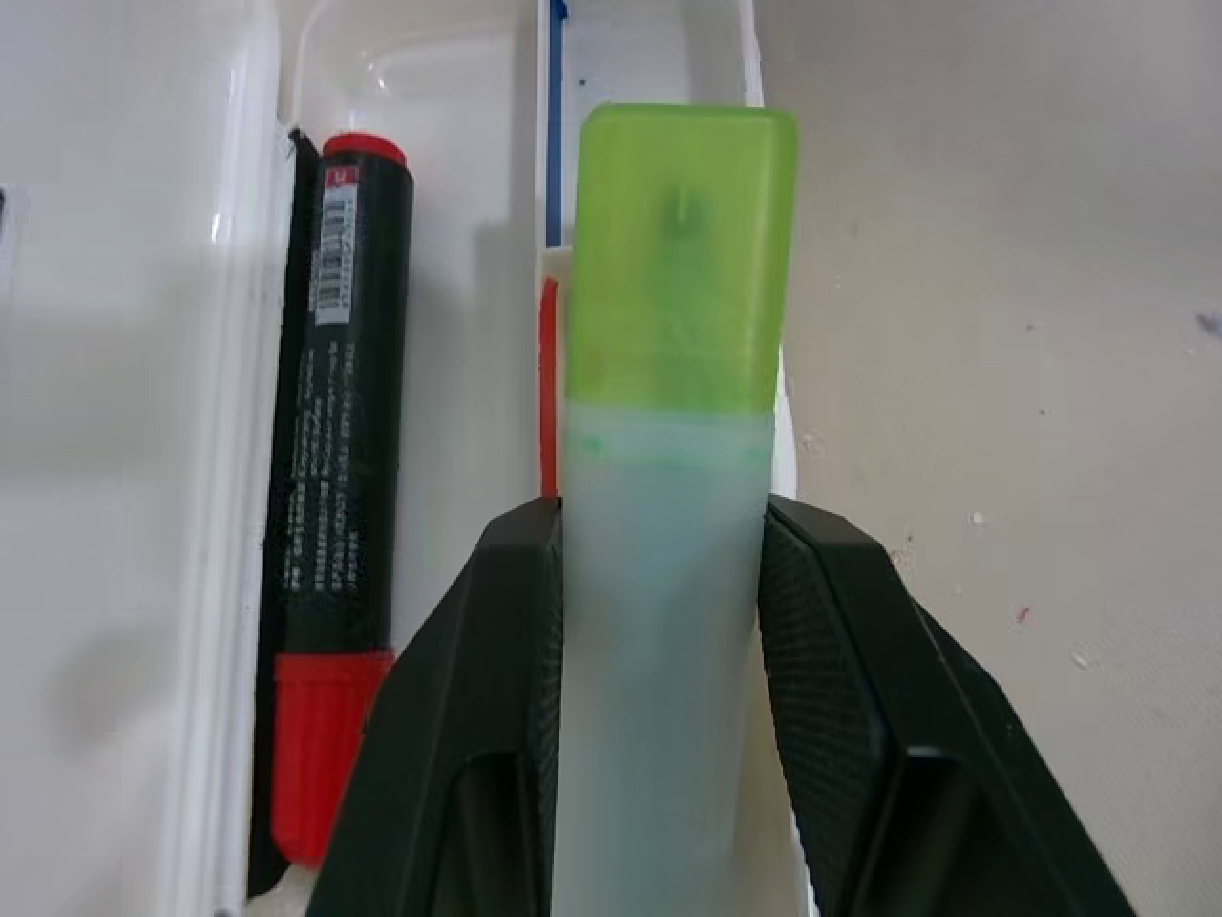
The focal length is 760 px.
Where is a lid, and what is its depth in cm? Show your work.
Pixel: (684, 190)
Edges: (669, 410), (692, 107)
Span in pixels = sqrt((692 - 669)^2 + (410 - 107)^2) = 304 px
Physical span: about 3.8 cm
Depth = focal length * physical span / span in pixels = 760 * 3.8 / 304 = 9.5 cm
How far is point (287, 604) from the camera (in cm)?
12.3
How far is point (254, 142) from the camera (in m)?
0.15
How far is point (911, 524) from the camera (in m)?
0.12
